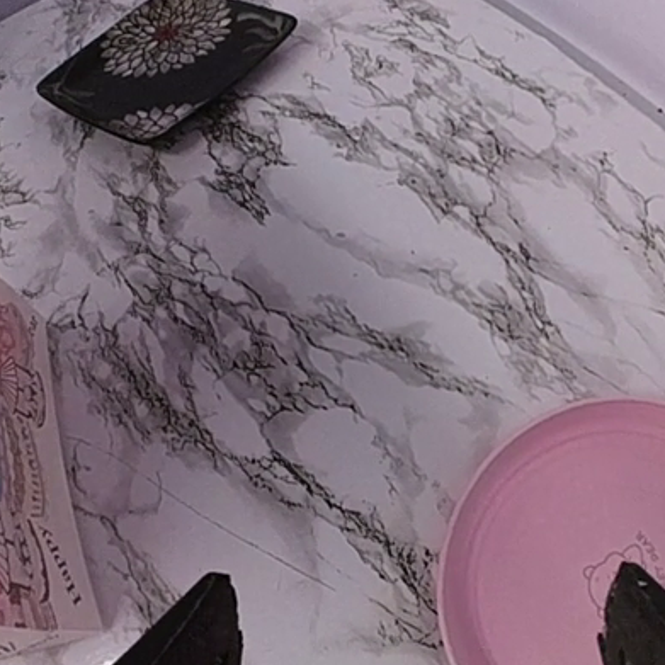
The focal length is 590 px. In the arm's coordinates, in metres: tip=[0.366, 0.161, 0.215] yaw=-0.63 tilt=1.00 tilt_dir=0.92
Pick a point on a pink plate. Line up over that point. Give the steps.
Pink plate: pixel (606, 483)
Going straight down, the gripper lands at: (406, 621)
Offset right in the picture ≈ 0.109 m
Offset up in the picture ≈ 0.070 m
Picture right, in the arm's axes = (cos(yaw), sin(yaw)) = (cos(-0.63), sin(-0.63)) = (0.808, -0.589)
Picture up, in the arm's axes = (-sin(yaw), cos(yaw)) = (0.589, 0.808)
Move = offset right × picture right + offset up × picture up = 0.109 × (0.808, -0.589) + 0.070 × (0.589, 0.808) = (0.129, -0.008) m
Target = tip + move = (0.366, 0.161) + (0.129, -0.008) = (0.495, 0.153) m
Distance to move = √(0.129² + (-0.008)²) = 0.129 m
Lined up already (within 0.02 m)? 0.129 ≥ 0.02, so no
